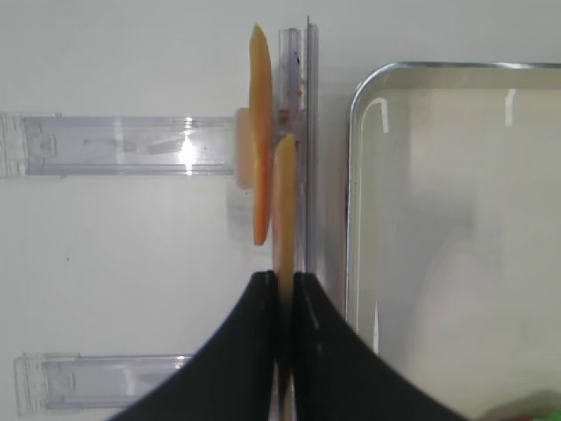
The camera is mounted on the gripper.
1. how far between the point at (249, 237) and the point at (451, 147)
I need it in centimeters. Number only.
13.3
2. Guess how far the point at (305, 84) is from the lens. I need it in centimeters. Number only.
25.0
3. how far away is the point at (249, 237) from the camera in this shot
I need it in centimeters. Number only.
26.3
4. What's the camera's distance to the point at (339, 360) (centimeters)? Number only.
7.5
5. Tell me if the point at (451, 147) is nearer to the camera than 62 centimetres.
Yes
